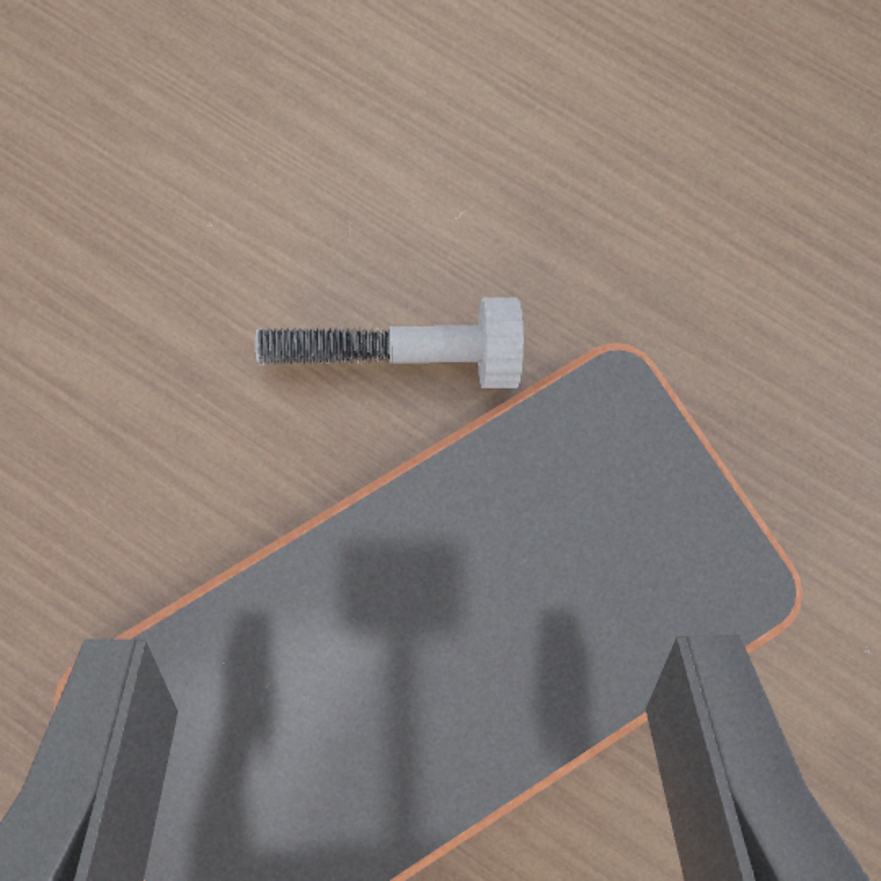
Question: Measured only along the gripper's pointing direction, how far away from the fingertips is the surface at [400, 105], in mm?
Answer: 133mm

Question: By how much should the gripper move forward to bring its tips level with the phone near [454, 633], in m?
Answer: 0.028m

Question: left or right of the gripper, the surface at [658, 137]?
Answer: right

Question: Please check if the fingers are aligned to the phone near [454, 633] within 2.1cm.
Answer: no

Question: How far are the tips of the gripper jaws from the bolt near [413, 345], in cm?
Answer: 7.4cm

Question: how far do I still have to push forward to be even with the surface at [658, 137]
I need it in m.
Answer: 0.126m

